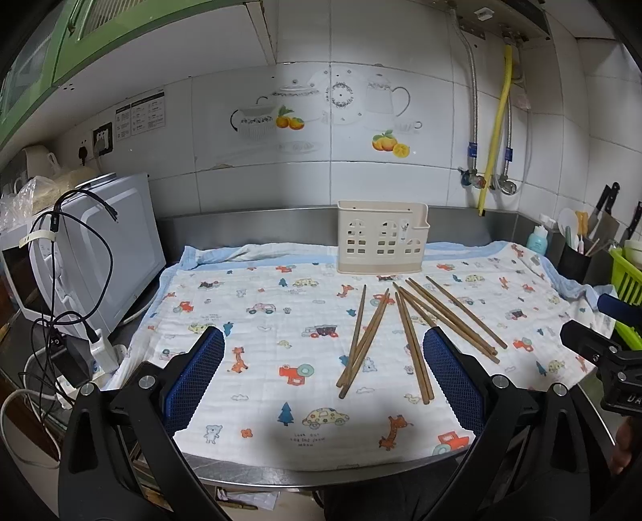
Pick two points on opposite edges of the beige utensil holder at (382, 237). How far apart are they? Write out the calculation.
Actual span ~ 15.8 cm
Edges: (382, 274), (384, 201)
Apparent span = sqrt((384 - 382)**2 + (274 - 201)**2) = 73 px
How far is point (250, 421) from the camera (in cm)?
22.9
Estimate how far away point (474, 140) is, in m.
0.512
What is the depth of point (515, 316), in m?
0.366
